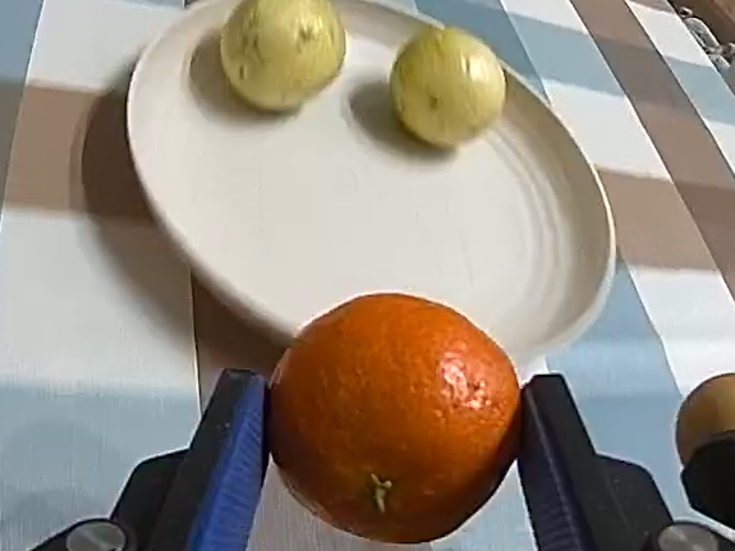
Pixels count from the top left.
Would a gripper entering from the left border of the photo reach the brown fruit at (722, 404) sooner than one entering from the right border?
No
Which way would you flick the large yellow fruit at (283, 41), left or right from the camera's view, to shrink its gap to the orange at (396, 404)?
Right
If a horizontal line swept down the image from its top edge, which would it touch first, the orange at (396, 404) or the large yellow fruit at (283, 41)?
The large yellow fruit
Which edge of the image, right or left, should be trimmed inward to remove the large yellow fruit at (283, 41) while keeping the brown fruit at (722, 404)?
Left
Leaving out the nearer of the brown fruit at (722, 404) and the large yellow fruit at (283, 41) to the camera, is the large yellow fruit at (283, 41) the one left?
Yes
